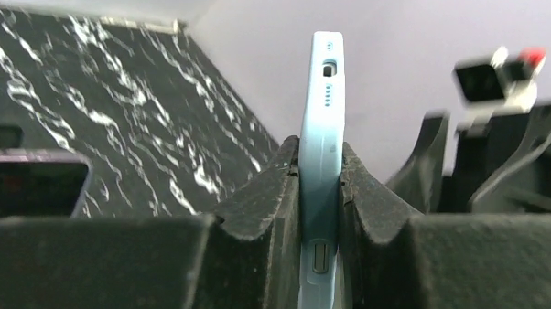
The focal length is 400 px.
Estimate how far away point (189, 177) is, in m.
0.48
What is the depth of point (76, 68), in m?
0.47
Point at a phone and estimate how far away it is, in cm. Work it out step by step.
Pixel: (320, 147)
Edge pixels: (299, 173), (339, 175)
Size in pixels = √((339 - 299)² + (175 - 173)²) = 40 px
Actual size ≈ 1.1 cm
Depth = focal length × actual size / size in pixels = 400 × 1.1 / 40 = 11.0 cm
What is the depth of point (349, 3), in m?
0.71
